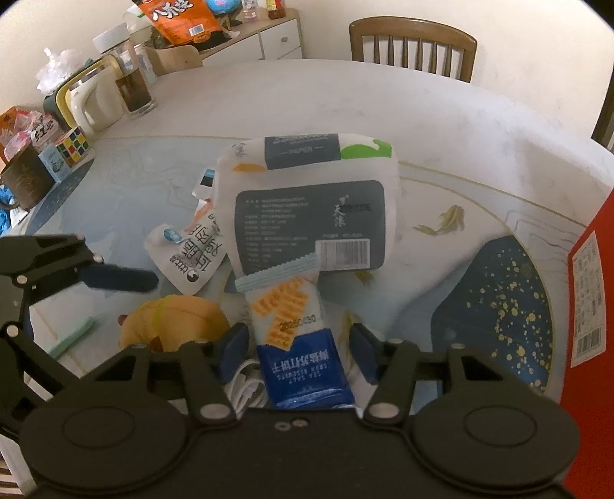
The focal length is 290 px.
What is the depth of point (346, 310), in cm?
17.9
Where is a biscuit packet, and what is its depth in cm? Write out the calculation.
Position in the image: (301, 368)
Opposite edges: (257, 347), (329, 329)
Size in pixels = √((329 - 257)² + (347 - 329)²) = 74 px
Physical size ≈ 4.0 cm
Distance = focal length × physical size / size in pixels = 290 × 4.0 / 74 = 15.7 cm
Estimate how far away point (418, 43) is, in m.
0.73
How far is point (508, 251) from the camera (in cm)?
18.5
